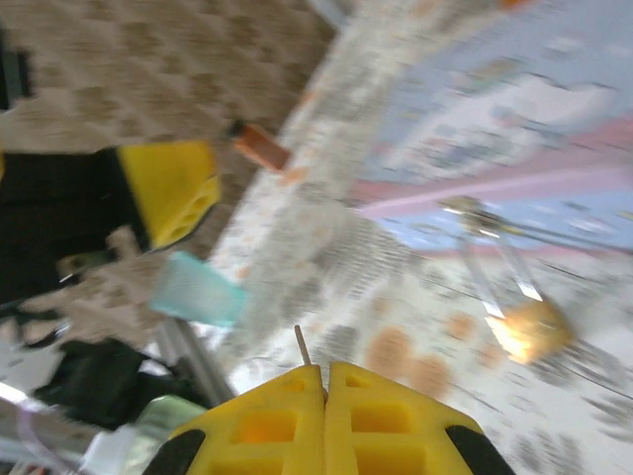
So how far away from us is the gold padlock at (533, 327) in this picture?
Approximately 7.3 inches.
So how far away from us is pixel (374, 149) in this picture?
Approximately 10.9 inches.
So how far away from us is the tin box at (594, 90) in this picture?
Approximately 6.2 inches.
